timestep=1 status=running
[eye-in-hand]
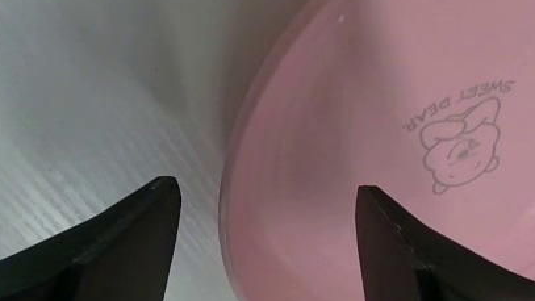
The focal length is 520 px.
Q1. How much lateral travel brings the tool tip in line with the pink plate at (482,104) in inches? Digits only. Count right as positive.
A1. 3.1

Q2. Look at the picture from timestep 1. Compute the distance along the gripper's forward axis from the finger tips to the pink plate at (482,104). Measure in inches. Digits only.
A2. 2.0

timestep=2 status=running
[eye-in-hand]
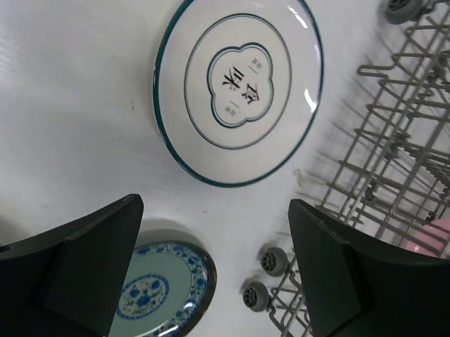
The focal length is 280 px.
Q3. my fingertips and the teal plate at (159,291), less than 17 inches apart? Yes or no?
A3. yes

